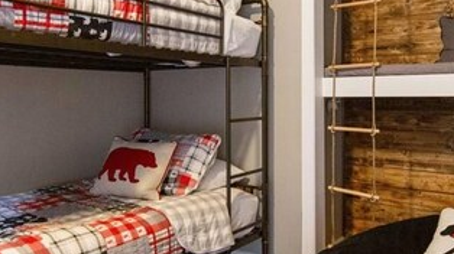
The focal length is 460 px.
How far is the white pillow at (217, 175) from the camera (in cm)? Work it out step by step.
Edge pixels: (198, 190), (233, 164)
True size ≈ 25.0 cm
Size in the image = √((233 - 198)² + (190 - 164)²) = 44 px
Depth = focal length · true size / size in the image = 460 · 25.0 / 44 = 261.4 cm
